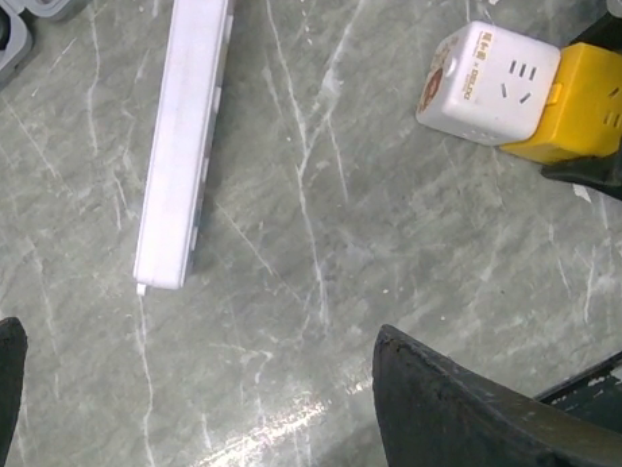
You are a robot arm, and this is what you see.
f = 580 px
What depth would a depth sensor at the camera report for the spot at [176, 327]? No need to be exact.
0.41 m
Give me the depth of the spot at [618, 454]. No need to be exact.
0.08 m
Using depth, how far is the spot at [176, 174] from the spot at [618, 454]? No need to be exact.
0.28 m
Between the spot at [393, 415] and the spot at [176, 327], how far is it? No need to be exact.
0.30 m
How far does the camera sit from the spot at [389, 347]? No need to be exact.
0.14 m
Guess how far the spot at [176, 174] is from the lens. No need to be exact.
0.33 m
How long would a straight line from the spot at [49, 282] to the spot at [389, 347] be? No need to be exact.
0.34 m
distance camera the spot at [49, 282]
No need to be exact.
0.40 m
